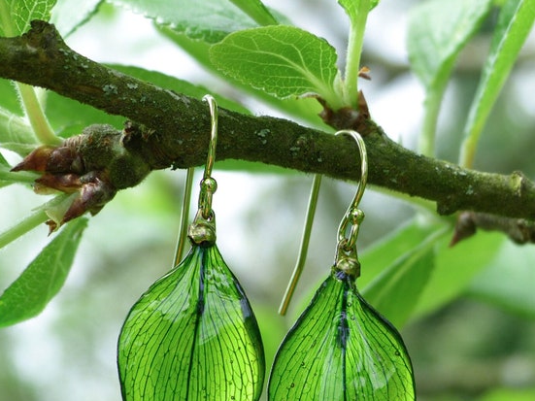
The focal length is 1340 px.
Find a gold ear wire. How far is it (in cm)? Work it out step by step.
Location: (345, 227)
Endpoints: (284, 313), (364, 142)
Apparent size = √((364 - 284)² + (313 - 142)²) = 189 px
Real size ≈ 2.1 cm
Distance = focal length × real size / apparent size = 1340 × 2.1 / 189 = 14.9 cm
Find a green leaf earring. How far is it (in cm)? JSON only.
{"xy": [341, 386], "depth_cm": 14.6}
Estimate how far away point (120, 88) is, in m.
0.14
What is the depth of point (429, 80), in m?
0.20
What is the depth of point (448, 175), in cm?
15.8
